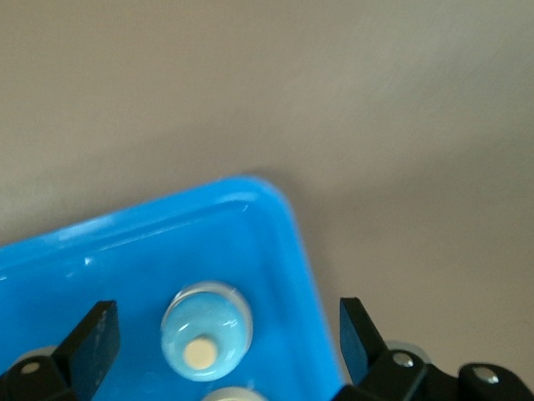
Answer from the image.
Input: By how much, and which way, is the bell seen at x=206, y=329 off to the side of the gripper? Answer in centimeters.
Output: 1.9 cm left
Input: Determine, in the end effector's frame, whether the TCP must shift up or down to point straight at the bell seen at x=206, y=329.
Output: down
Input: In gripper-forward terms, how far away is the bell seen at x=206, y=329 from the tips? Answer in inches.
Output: 3.0 in
